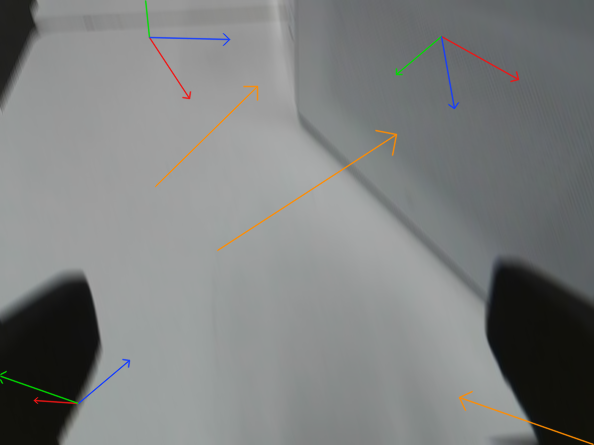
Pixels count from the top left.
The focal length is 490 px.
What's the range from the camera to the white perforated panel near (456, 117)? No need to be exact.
33 centimetres

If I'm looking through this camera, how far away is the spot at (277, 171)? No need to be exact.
49 centimetres

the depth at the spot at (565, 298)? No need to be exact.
10 centimetres

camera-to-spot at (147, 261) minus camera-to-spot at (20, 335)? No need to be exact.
33 centimetres

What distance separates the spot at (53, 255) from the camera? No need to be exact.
43 centimetres

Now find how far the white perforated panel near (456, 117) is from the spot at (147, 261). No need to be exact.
27 centimetres

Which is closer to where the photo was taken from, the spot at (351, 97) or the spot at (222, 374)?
the spot at (222, 374)

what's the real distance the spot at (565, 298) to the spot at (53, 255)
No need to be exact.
42 centimetres

